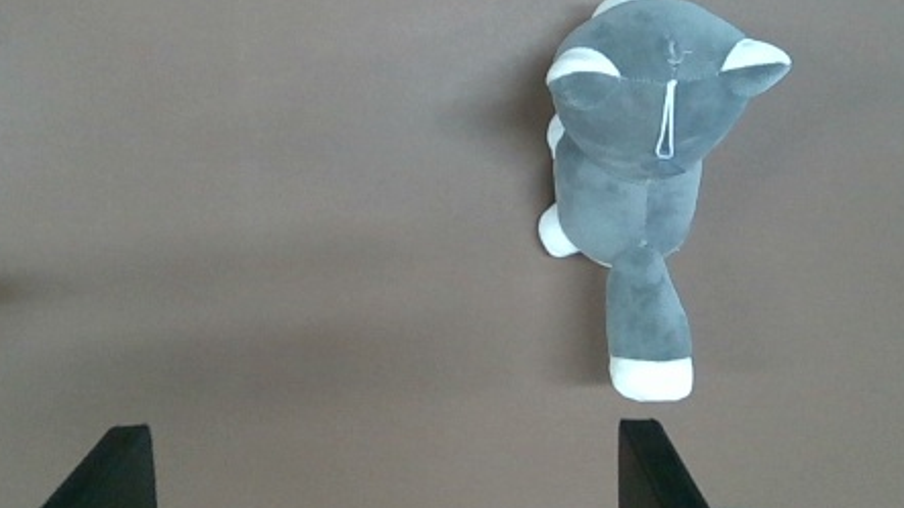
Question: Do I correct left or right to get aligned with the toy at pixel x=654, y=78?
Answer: right

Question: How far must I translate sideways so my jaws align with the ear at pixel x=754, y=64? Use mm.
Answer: 192 mm right

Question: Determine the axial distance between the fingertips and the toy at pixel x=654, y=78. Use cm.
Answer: roughly 29.4 cm

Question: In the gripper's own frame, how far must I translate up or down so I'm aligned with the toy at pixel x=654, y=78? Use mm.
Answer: 66 mm up

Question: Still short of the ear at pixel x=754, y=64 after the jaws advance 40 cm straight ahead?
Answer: no

